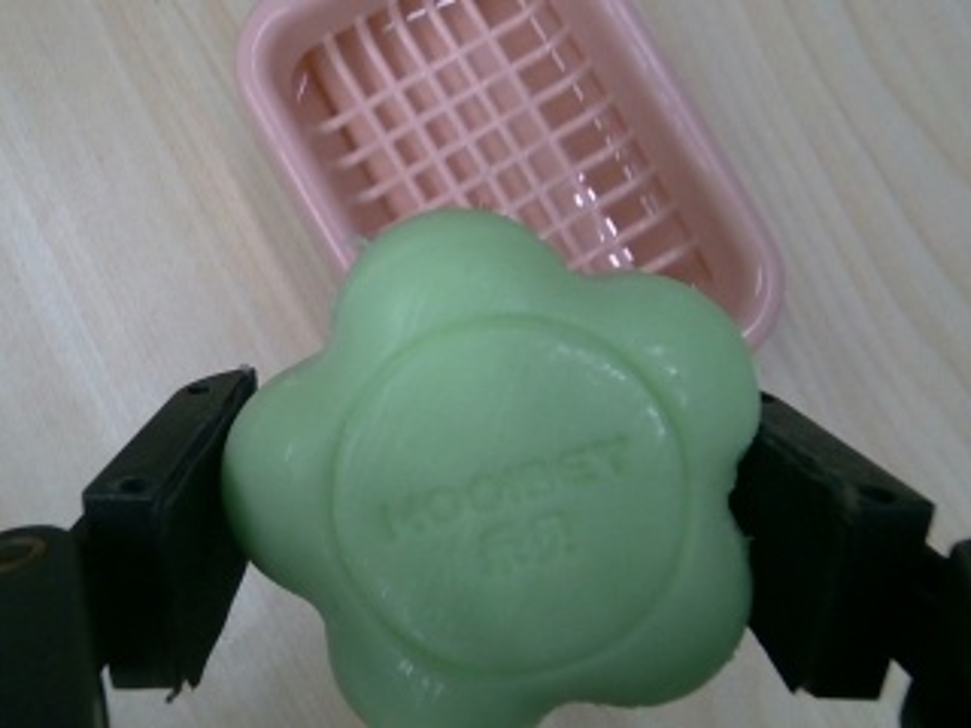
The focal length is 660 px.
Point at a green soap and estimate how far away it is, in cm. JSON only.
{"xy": [480, 462], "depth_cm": 6.6}
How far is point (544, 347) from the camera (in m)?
0.066
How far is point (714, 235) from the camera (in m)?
0.148
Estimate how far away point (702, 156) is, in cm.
14.3
